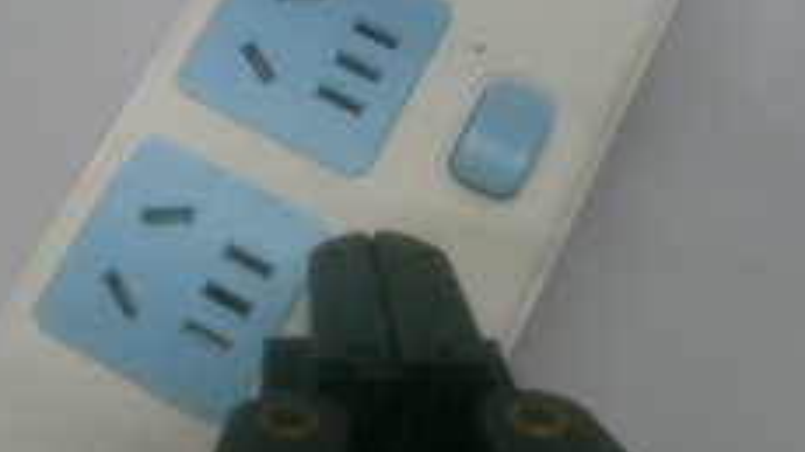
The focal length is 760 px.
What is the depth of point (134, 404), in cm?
11.0
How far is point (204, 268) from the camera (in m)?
0.114
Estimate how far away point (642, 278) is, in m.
0.142
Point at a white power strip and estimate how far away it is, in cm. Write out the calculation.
Pixel: (393, 75)
Edges: (152, 71), (527, 303)
Apparent size = sqrt((527 - 152)**2 + (303 - 71)**2) = 441 px
Real size ~ 6.8 cm
Depth = focal length * real size / apparent size = 760 * 6.8 / 441 = 11.7 cm
